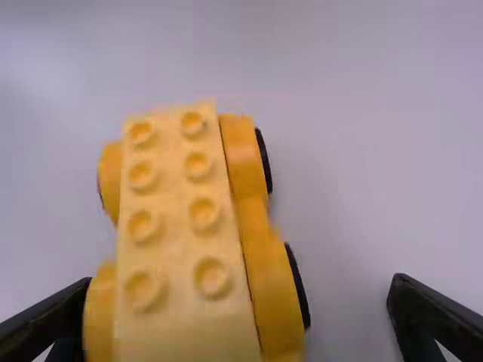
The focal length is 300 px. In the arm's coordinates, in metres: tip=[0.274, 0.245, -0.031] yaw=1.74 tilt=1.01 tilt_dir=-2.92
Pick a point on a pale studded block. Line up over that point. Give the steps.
Pale studded block: at (172, 256)
Where the gripper would land: (244, 292)
Gap right in the picture ≈ -0.016 m
Gap up in the picture ≈ 0.003 m
Picture right, in the arm's axes = (cos(yaw), sin(yaw)) = (cos(1.74), sin(1.74)) = (-0.168, 0.986)
Picture up, in the arm's axes = (-sin(yaw), cos(yaw)) = (-0.986, -0.168)
Move = gap right × picture right + gap up × picture up = -0.016 × (-0.168, 0.986) + 0.003 × (-0.986, -0.168) = (0.000, -0.016) m
New position = tip + move = (0.274, 0.245) + (0.000, -0.016) = (0.274, 0.229) m
Distance to move = √(0.000² + (-0.016)²) = 0.016 m
Already lined up (within 0.02 m)? 0.016 < 0.02, so yes
